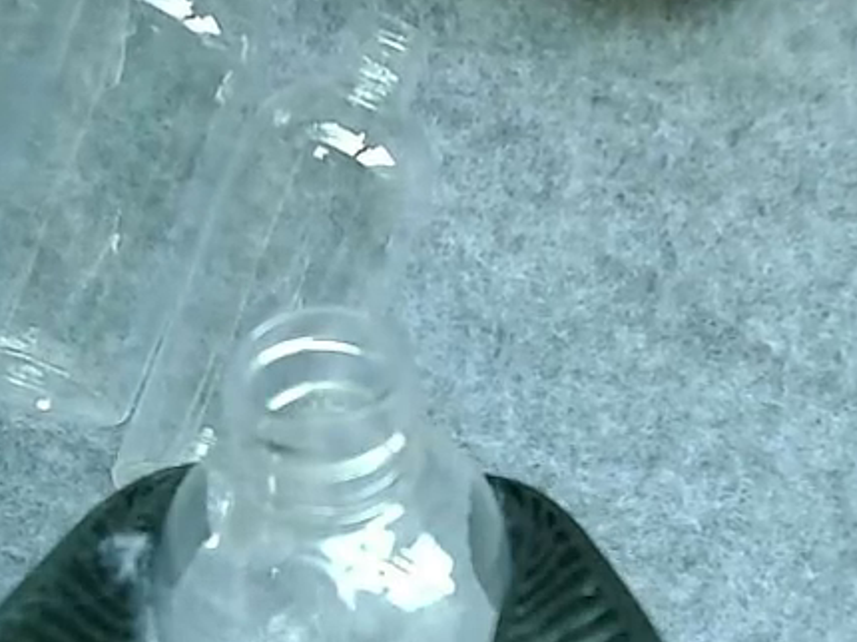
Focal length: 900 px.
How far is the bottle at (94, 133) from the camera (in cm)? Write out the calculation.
Actual span ≈ 4.4 cm
Endpoints: (28, 110), (213, 176)
Apparent span = √((213 - 28)² + (176 - 110)²) = 196 px
Distance from the camera = focal length × actual span / apparent span = 900 × 4.4 / 196 = 20.2 cm
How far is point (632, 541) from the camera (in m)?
0.224
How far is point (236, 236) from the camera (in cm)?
21.0
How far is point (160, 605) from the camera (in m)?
0.105
